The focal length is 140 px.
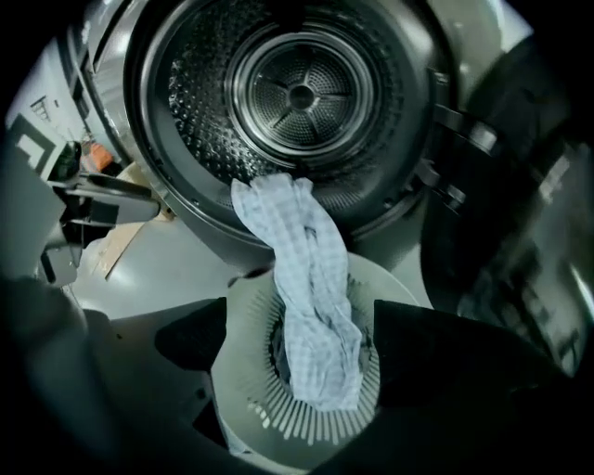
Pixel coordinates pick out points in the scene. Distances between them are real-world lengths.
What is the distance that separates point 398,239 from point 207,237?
0.474 metres

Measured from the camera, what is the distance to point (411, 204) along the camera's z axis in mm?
171

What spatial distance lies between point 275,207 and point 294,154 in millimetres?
458

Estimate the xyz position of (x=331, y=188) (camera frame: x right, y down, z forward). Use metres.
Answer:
(0.068, -0.089, 0.259)

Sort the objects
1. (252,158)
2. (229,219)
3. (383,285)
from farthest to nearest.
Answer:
(252,158)
(229,219)
(383,285)

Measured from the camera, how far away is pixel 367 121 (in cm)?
40.0

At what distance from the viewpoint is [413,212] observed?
18.3cm

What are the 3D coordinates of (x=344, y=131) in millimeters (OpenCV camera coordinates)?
(192, -414, 469)

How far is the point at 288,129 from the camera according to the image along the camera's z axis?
1.680 feet

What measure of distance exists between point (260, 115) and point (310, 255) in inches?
24.33

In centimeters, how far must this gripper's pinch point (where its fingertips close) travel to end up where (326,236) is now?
13.0

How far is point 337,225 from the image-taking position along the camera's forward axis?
0.255 metres

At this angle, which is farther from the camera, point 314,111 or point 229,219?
point 314,111

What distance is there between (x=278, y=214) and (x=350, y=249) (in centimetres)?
15.9

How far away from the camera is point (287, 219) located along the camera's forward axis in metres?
0.231

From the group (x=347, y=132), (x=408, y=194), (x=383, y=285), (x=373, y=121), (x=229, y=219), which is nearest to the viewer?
(x=408, y=194)

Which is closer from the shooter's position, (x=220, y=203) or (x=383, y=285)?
(x=383, y=285)

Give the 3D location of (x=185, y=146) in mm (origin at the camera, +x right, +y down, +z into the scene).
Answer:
(-243, -193, 226)

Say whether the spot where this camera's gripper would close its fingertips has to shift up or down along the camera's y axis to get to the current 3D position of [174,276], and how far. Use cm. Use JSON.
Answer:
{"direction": "down", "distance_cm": 16.9}

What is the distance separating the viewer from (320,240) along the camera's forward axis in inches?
8.48

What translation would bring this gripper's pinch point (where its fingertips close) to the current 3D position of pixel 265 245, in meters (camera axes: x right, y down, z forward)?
(-0.064, -0.029, 0.213)

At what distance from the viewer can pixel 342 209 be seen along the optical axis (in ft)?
0.788

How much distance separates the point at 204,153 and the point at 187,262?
0.573 metres

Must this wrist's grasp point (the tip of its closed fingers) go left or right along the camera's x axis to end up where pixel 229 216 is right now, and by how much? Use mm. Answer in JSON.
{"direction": "left", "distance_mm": 143}

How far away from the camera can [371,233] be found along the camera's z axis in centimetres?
23.8

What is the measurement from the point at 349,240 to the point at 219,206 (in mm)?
281

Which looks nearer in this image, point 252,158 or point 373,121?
point 373,121
